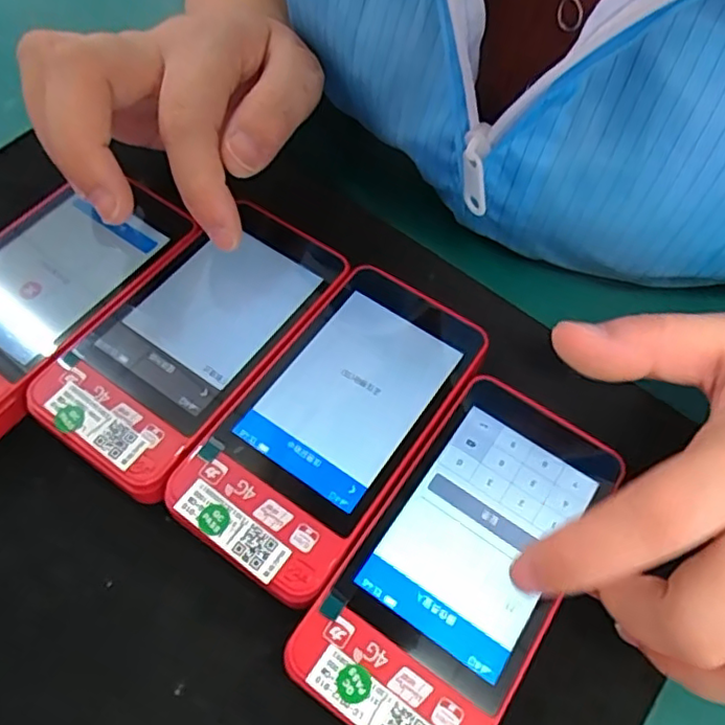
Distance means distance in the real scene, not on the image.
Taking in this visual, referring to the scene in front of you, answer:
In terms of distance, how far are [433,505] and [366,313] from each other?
0.253 feet

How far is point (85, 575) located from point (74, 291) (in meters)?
0.130

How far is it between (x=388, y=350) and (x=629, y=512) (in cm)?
10.3

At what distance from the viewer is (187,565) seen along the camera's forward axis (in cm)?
20.5

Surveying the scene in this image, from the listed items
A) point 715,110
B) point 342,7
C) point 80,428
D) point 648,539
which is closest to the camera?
point 648,539

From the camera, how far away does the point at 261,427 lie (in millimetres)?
211

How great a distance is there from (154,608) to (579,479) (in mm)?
146

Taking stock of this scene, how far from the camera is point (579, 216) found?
22.1cm

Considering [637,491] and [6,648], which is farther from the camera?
[6,648]

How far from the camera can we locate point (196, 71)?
0.700ft

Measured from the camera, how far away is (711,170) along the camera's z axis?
0.190m

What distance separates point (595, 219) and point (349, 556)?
0.143 metres

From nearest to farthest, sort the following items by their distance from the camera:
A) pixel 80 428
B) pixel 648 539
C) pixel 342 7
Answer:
pixel 648 539 < pixel 80 428 < pixel 342 7

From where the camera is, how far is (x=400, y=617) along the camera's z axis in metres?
0.183

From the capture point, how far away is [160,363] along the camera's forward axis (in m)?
0.222

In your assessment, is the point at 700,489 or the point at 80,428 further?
the point at 80,428

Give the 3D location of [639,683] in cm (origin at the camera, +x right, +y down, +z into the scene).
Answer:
(8.7, 10.1, 19.4)

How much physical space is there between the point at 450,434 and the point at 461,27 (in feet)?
0.425

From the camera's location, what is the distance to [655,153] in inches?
7.65

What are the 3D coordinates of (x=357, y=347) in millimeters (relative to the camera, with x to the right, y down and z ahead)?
(-2, -5, 229)

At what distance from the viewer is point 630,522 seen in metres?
0.152

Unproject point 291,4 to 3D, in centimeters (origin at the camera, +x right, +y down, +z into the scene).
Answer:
(-2.8, -14.2, 24.5)
